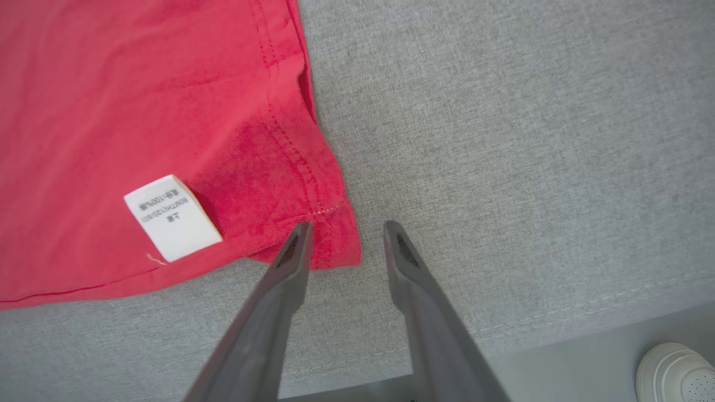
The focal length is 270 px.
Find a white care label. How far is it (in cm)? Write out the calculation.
Location: (165, 207)
Edge pixels: (149, 183), (194, 251)
Apparent size = sqrt((194 - 149)^2 + (251 - 183)^2) = 82 px
Real size ≈ 3.1 cm
Depth = focal length * real size / apparent size = 270 * 3.1 / 82 = 10.2 cm
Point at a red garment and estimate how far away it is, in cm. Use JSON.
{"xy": [155, 87], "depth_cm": 12.5}
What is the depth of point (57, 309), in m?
0.135
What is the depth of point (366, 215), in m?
0.119
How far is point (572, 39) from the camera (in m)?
0.108
